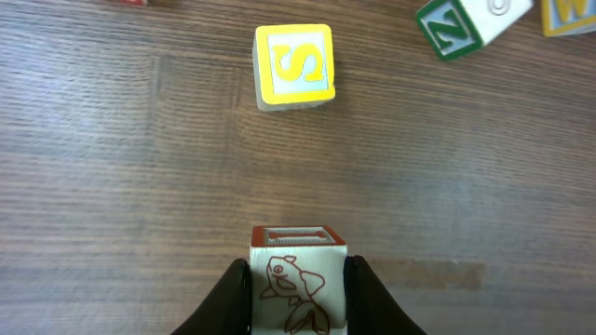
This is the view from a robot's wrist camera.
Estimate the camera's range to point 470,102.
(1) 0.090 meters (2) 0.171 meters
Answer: 2
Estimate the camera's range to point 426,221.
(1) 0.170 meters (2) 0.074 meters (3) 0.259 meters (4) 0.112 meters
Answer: 1
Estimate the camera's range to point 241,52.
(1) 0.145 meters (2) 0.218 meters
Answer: 1
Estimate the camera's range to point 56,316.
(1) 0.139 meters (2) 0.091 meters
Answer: 1
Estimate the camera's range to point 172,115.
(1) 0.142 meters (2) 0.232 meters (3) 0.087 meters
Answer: 1
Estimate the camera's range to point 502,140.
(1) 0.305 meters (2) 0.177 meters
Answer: 2
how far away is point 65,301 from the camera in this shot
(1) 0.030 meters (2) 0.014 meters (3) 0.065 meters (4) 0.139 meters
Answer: 4
